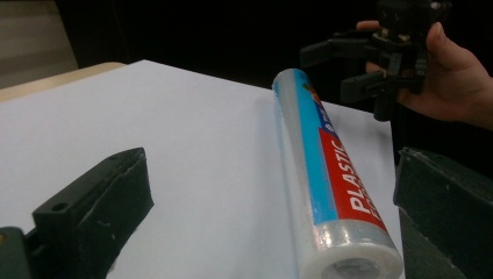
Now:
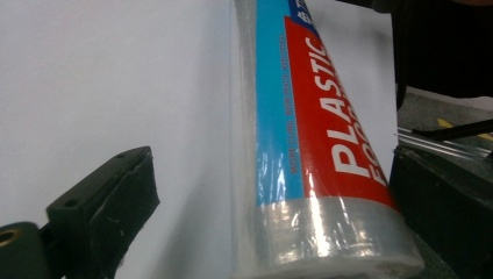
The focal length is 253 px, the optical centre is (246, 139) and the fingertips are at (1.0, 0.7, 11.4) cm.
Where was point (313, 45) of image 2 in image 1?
[336, 145]
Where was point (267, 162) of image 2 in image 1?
[316, 206]
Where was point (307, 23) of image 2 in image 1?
[331, 131]
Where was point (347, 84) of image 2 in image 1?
[358, 168]
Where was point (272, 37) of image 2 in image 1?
[312, 140]
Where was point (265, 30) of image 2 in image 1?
[307, 136]
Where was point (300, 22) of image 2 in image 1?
[327, 131]
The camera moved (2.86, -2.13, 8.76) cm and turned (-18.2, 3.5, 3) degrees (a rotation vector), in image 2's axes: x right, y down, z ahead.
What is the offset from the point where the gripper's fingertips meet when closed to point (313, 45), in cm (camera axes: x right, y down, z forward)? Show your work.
Match in image 1: (336, 145)
Lens distortion: small
Corrected for the turn = (336, 145) rotated by (18.2, -3.5, -3) degrees = (321, 59)
Shift in y = 59 - 45 = 14 px
Pixels from centre = 59 - 139 = -80 px
Depth = (focal length * move down - pixels from centre * move ahead) / shift = (253 * (-2.13) - (-80) * 8.76) / 14 = (-538.89 - (-700.8)) / 14 = 161.91 / 14 = 11.6 cm
Right of the camera = (x - centre x) * depth / focal length = (313 - 246) * 11.6 / 253 = 3.1 cm
Down from the camera = (y - centre y) * depth / focal length = (45 - 139) * 11.6 / 253 = -4.3 cm
From the fingertips = (right, down, depth) - fingertips = (3.1, -4.3, 11.6) - (1.0, 0.7, 11.4) = (2.1, -5.0, 0.2) cm
Between the fingers? no
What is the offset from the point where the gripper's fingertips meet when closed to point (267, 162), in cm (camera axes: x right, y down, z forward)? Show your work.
Match in image 1: (316, 206)
Lens distortion: small
Corrected for the turn = (316, 206) rotated by (18.2, -3.5, -3) degrees = (299, 121)
Shift in y = 121 - 162 = -41 px
Pixels from centre = 121 - 139 = -18 px
Depth = (focal length * move down - pixels from centre * move ahead) / shift = (253 * (-2.13) - (-18) * 8.76) / (-41) = (-538.89 - (-157.68)) / (-41) = -381.21 / (-41) = 9.3 cm
Right of the camera = (x - centre x) * depth / focal length = (267 - 246) * 9.3 / 253 = 0.8 cm
Down from the camera = (y - centre y) * depth / focal length = (162 - 139) * 9.3 / 253 = 0.8 cm
From the fingertips = (right, down, depth) - fingertips = (0.8, 0.8, 9.3) - (1.0, 0.7, 11.4) = (-0.2, 0.1, -2.1) cm
Between the fingers? yes
